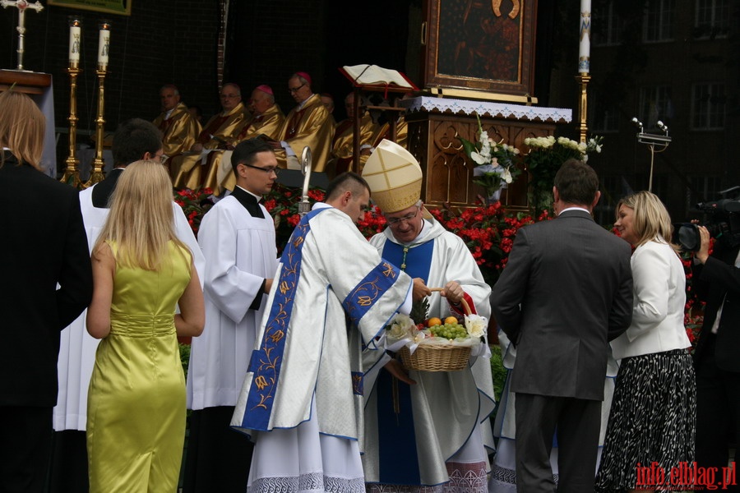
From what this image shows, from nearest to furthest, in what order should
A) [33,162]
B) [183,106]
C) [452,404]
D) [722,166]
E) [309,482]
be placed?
[33,162] → [309,482] → [452,404] → [722,166] → [183,106]

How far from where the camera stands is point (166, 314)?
423 cm

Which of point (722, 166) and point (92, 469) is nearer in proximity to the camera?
point (92, 469)

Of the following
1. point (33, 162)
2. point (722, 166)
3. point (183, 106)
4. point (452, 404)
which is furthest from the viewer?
point (183, 106)

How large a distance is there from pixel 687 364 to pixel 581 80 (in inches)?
145

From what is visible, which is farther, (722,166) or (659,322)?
(722,166)

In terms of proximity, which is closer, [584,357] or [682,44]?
[584,357]

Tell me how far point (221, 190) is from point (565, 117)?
3.53 metres

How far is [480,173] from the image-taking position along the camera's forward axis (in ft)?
27.9

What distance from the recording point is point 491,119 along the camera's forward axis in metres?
8.99

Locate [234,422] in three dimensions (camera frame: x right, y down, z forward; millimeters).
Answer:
(-611, 796, 4832)

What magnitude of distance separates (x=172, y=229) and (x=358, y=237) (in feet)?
3.23

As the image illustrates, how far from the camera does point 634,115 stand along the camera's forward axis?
11922mm

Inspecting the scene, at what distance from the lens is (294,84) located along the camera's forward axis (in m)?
12.7

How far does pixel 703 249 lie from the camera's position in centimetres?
564

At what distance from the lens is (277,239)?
818cm

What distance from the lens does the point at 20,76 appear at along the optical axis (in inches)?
310

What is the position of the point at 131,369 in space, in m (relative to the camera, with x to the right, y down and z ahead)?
(-0.92, 0.48, 4.14)

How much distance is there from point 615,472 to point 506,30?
4.90 m

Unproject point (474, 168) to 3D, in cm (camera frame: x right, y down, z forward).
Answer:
(85, -64, 873)

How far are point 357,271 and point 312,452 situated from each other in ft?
2.75

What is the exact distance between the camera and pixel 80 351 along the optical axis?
17.1ft

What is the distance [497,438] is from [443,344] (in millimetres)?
1597
